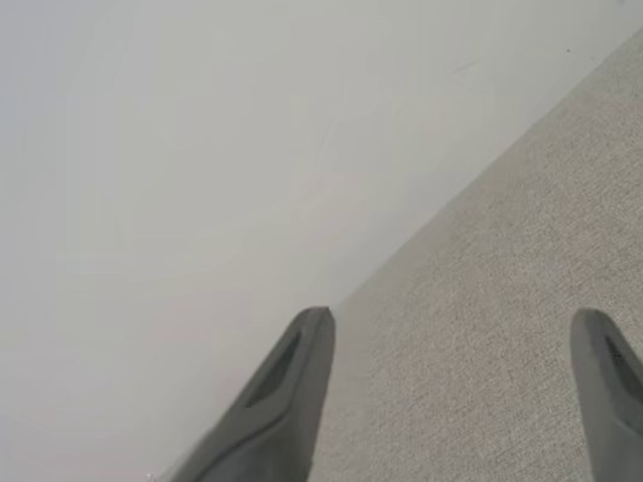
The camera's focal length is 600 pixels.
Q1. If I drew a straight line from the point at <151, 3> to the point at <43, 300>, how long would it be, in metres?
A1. around 0.38 metres

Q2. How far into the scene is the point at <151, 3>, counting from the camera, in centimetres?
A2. around 58 centimetres

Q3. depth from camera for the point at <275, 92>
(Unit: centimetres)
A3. around 61 centimetres

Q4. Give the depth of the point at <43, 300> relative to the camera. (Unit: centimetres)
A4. around 78 centimetres

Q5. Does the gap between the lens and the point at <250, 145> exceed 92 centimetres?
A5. no

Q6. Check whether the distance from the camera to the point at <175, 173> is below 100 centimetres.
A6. yes

